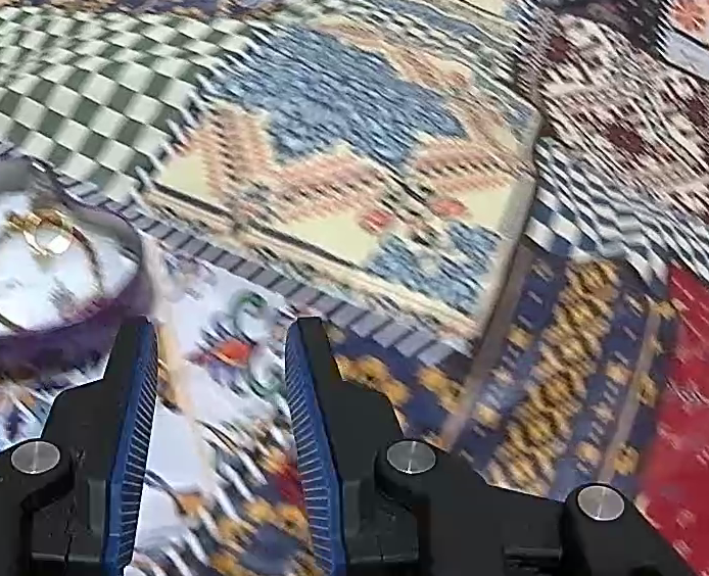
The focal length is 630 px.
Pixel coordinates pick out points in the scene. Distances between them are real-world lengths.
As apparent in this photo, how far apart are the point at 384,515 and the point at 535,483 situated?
0.189 metres

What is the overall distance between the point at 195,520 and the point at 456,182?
0.194 m

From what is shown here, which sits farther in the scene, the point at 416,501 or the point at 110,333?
the point at 110,333

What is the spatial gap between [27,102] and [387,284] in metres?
0.218

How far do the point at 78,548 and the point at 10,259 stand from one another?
218mm

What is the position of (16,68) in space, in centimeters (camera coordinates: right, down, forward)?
(-20.5, -13.2, 33.0)

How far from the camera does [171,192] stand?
0.293m

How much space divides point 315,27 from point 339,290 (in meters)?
0.193

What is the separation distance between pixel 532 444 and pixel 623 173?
0.874 ft

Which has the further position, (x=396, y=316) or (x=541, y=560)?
(x=396, y=316)

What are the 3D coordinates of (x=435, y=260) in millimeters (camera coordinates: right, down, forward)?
(35, -11, 273)

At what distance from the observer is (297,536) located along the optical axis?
226 mm

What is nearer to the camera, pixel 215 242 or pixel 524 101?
pixel 215 242

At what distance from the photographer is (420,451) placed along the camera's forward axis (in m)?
0.086

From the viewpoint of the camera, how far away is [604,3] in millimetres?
533

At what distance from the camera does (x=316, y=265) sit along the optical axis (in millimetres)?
269

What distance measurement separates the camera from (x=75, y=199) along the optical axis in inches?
10.05

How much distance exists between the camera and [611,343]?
259 mm

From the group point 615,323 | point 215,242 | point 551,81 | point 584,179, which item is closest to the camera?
point 615,323

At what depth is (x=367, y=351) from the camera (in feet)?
0.853

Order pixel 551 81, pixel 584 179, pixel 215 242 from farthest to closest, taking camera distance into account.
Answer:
pixel 551 81
pixel 584 179
pixel 215 242

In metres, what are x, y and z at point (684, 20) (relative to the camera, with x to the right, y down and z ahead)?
(0.355, -0.247, 0.543)

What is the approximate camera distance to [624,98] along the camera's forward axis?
0.505 metres
